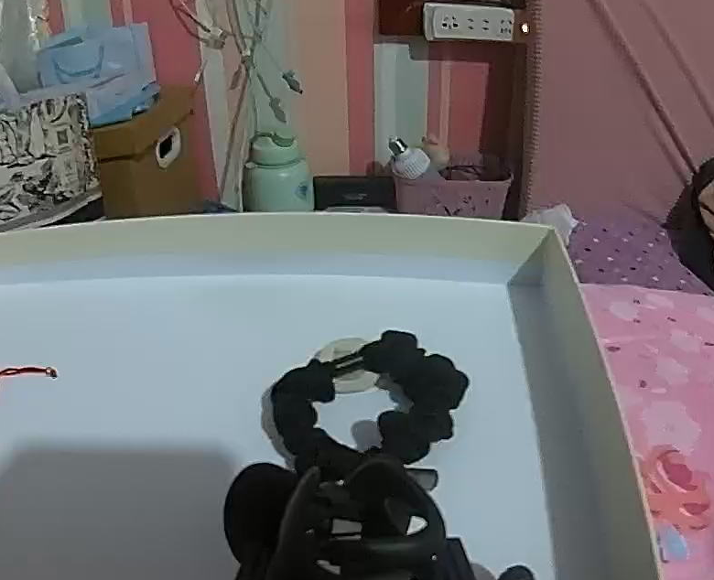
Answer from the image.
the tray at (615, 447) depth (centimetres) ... 15.2
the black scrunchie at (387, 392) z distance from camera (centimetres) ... 21.0
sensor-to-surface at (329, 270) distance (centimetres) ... 26.8
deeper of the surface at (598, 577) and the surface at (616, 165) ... surface at (616, 165)
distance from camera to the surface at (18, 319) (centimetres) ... 25.4
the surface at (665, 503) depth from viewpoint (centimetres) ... 16.3
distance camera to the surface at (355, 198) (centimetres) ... 100.9
